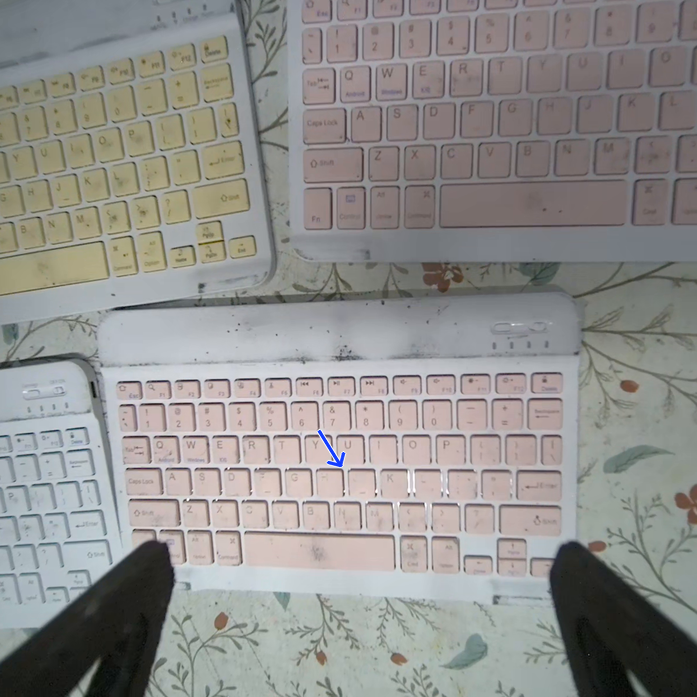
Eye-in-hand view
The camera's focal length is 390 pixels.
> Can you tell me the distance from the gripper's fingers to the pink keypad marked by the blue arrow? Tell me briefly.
The fingertips are 11.7 cm from the pink keypad marked by the blue arrow.
